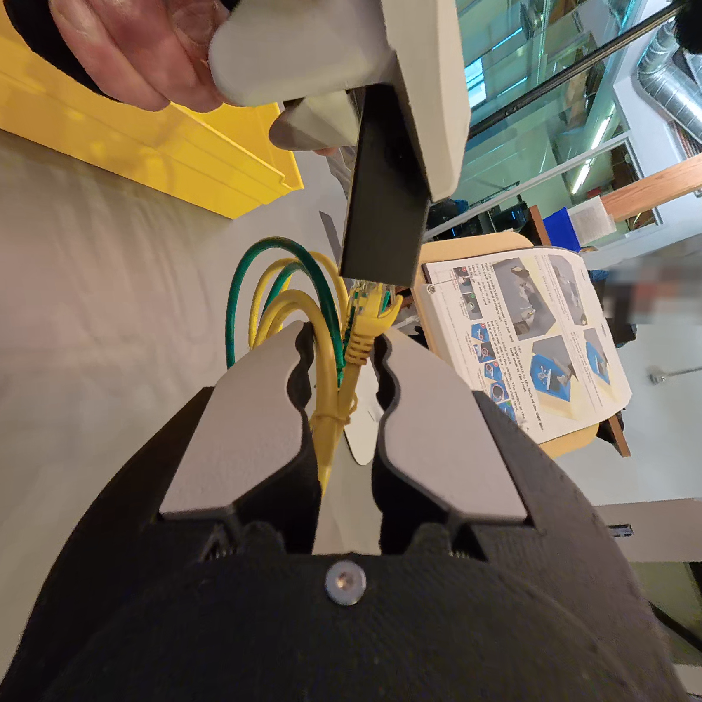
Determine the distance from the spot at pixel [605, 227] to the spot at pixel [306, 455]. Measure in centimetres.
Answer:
Approximately 186.8 cm
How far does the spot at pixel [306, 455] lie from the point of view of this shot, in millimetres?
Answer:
Approximately 73 mm
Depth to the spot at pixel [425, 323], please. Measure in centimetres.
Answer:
Approximately 46.3 cm
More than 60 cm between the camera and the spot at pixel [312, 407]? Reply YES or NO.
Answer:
NO
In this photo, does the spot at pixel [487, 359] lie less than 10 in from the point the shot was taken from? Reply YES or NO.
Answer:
NO
